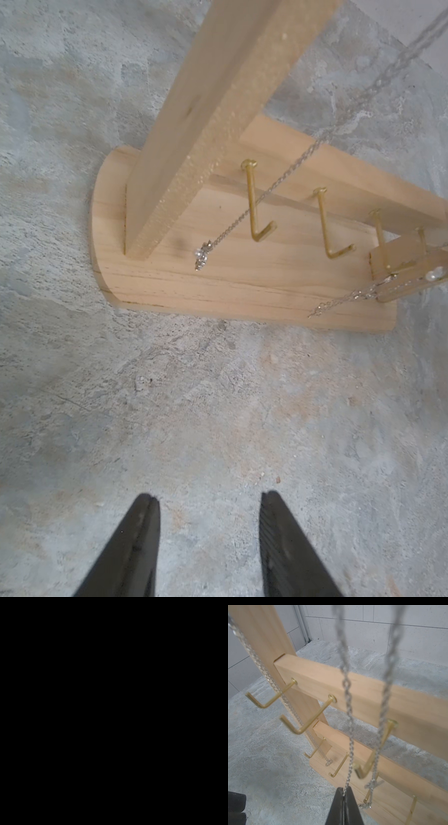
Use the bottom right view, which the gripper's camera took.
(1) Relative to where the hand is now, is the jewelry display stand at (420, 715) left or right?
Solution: Right.
